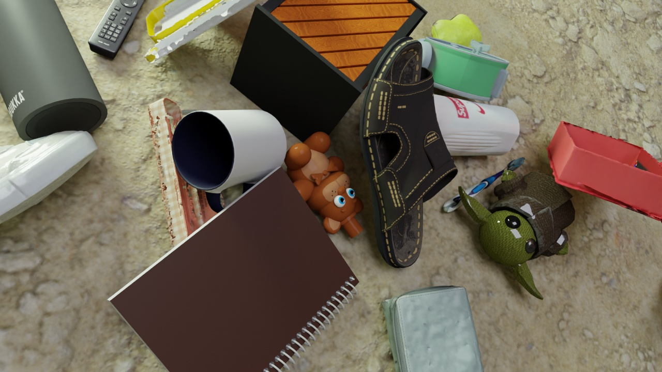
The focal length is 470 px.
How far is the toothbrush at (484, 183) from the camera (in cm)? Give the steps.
Edge pixels: (442, 211), (524, 159)
Physical span across the line of sight ≈ 14.1 cm
Span in pixels = sqrt((524 - 442)^2 + (211 - 159)^2) = 97 px
Distance = focal length * physical span / span in pixels = 470 * 14.1 / 97 = 68.3 cm
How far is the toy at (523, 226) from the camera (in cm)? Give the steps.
Edge pixels: (540, 172), (540, 299)
Physical span across the line of sight ≈ 17.3 cm
Span in pixels = 299 - 172 = 127 px
Distance = focal length * physical span / span in pixels = 470 * 17.3 / 127 = 64.0 cm
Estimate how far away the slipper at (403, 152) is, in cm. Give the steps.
Edge pixels: (384, 53), (416, 259)
Physical span across the line of sight ≈ 23.4 cm
Span in pixels = sqrt((416 - 384)^2 + (259 - 53)^2) = 208 px
Distance = focal length * physical span / span in pixels = 470 * 23.4 / 208 = 52.9 cm
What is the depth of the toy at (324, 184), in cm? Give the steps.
Edge pixels: (300, 142), (353, 238)
Physical span across the line of sight ≈ 12.9 cm
Span in pixels = sqrt((353 - 300)^2 + (238 - 142)^2) = 110 px
Distance = focal length * physical span / span in pixels = 470 * 12.9 / 110 = 55.1 cm
